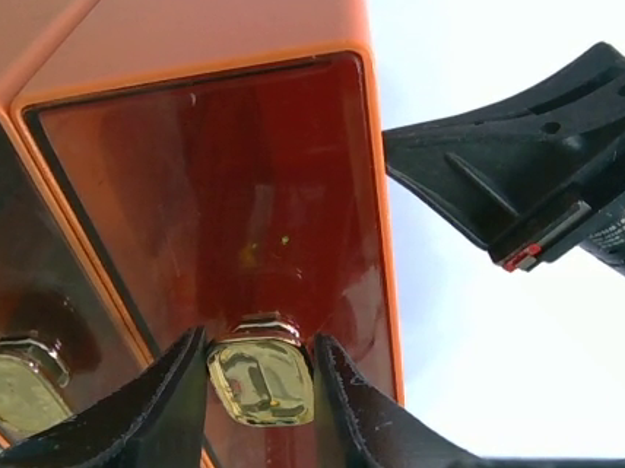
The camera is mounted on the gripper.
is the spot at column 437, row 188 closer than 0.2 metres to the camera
No
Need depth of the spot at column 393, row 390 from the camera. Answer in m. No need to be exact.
Roughly 0.17 metres
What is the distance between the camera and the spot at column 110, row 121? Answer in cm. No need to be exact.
Roughly 11 centimetres
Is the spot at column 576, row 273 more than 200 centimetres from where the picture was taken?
No
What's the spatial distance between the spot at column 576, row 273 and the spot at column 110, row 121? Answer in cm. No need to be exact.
Roughly 73 centimetres
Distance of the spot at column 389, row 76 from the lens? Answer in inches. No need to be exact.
Roughly 26 inches
